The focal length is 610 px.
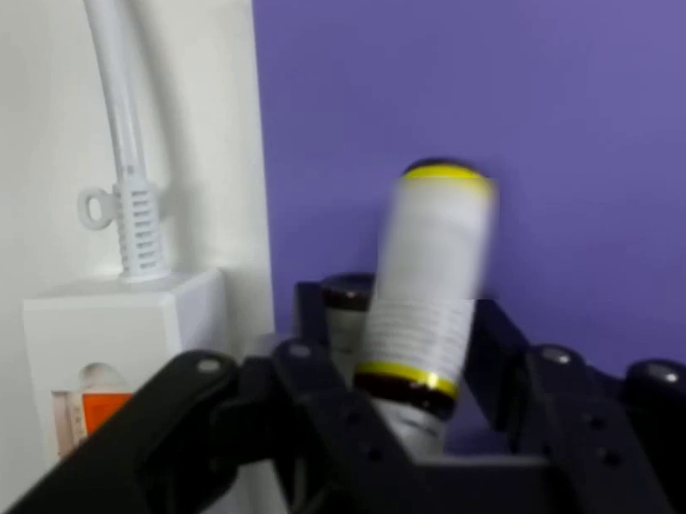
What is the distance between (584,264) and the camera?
17.5cm

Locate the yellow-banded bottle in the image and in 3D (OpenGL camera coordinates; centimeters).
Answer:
(432, 244), at (2.2, 0.3, -15.6)

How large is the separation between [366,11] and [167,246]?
93mm

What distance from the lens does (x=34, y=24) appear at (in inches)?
7.47

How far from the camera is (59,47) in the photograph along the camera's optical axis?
0.190 meters

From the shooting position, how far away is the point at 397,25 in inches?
6.78

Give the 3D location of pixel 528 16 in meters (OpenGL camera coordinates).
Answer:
(0.048, 0.064, -0.167)

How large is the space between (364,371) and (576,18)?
0.349 feet

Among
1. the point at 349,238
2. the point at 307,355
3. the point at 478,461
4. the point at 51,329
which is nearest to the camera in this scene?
the point at 478,461

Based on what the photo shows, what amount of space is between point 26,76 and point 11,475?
0.478ft

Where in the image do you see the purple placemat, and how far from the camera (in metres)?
(579,118), 0.169 metres

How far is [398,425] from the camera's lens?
143 mm

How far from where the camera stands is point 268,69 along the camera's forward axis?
17.9 centimetres

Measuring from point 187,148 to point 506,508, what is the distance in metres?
0.140

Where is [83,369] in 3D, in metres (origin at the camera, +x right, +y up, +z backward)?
(-0.072, -0.031, -0.163)

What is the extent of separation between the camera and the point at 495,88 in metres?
0.171

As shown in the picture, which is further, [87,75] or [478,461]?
[87,75]

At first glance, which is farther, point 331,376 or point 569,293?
point 569,293

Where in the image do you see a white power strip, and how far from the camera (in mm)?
[120, 328], 158 mm

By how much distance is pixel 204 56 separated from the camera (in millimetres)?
183
